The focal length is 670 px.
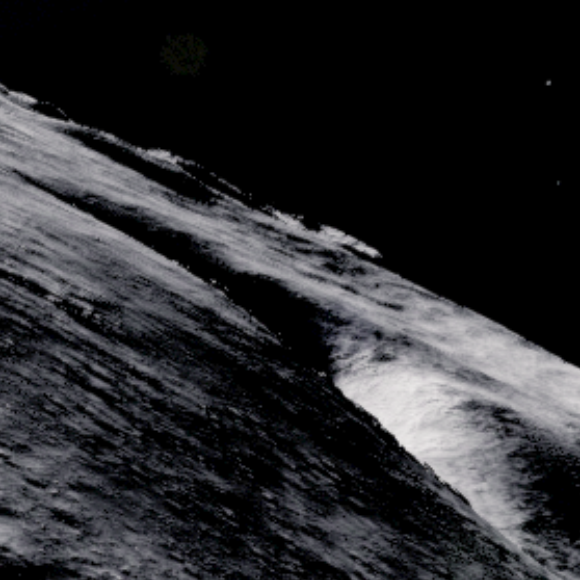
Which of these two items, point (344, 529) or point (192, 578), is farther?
point (344, 529)

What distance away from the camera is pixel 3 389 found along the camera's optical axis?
507 inches

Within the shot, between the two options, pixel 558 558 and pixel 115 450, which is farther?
pixel 558 558

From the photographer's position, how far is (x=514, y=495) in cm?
7854

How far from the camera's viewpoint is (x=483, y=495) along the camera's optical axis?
75561mm

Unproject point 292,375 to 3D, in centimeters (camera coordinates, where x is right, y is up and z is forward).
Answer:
(-1, -355, 3108)

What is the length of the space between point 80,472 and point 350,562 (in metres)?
8.01

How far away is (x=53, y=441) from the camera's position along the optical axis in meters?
12.5

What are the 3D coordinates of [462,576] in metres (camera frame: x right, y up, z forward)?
(5.21, -8.52, 22.74)

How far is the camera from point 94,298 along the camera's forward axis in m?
22.3

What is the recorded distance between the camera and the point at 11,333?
50.5 ft

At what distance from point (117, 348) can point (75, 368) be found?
10.9ft

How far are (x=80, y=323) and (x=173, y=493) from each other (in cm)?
705

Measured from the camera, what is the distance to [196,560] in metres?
12.4

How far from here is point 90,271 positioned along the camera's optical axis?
25121 mm

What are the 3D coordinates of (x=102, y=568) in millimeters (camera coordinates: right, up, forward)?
(-2726, -3875, 10270)

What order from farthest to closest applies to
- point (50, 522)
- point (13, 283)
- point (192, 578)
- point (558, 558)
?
point (558, 558)
point (13, 283)
point (192, 578)
point (50, 522)

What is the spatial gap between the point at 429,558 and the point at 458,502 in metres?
13.9

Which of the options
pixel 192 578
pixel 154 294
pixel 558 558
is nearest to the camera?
pixel 192 578

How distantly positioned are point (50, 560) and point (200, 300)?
22.8m

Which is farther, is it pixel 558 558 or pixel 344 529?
pixel 558 558

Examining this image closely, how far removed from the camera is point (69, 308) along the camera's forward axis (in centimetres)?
1978

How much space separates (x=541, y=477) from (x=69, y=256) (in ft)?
244
